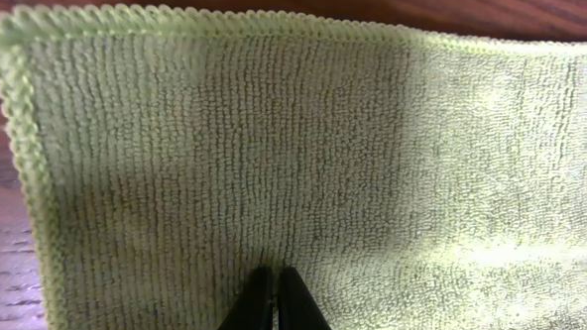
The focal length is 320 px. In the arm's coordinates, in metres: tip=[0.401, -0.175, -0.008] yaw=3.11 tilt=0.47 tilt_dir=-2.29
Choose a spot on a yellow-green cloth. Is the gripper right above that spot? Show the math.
Yellow-green cloth: at (356, 152)
Where the gripper would land: (266, 279)
Gap right in the image ≈ 0.028 m
Gap up in the image ≈ 0.039 m
Image right, in the arm's axes = (cos(yaw), sin(yaw)) = (cos(3.11), sin(3.11)) = (-1.000, 0.032)
Image up, in the arm's axes = (-sin(yaw), cos(yaw)) = (-0.032, -1.000)
Move = gap right · image right + gap up · image up = 0.028 · (-1.000, 0.032) + 0.039 · (-0.032, -1.000) = (-0.029, -0.038) m
Goal = tip + move = (0.401, -0.175) + (-0.029, -0.038) = (0.372, -0.213) m
Distance to move = √((-0.029)² + (-0.038)²) = 0.048 m
Lined up (within 0.02 m)? 0.048 ≥ 0.02, so no
